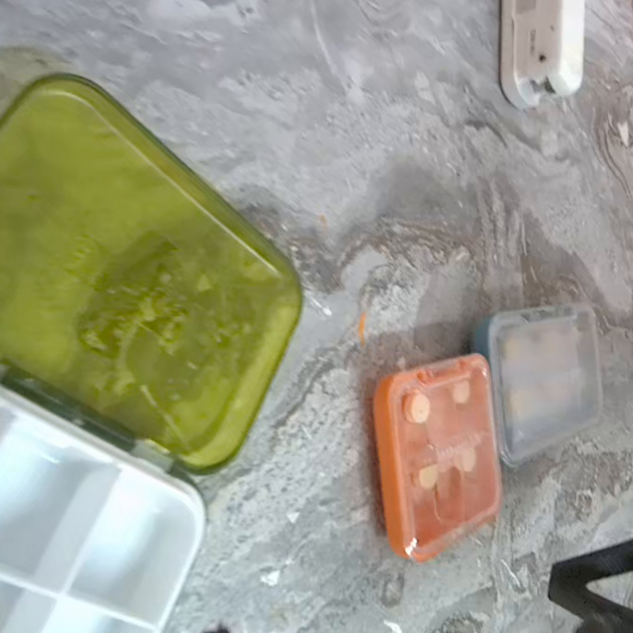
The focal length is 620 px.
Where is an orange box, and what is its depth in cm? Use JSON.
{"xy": [432, 404], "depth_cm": 24.7}
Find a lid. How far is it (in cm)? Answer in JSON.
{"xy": [76, 257], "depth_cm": 16.4}
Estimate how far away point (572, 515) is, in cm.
36.6
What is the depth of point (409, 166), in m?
0.27
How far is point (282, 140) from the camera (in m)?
0.22
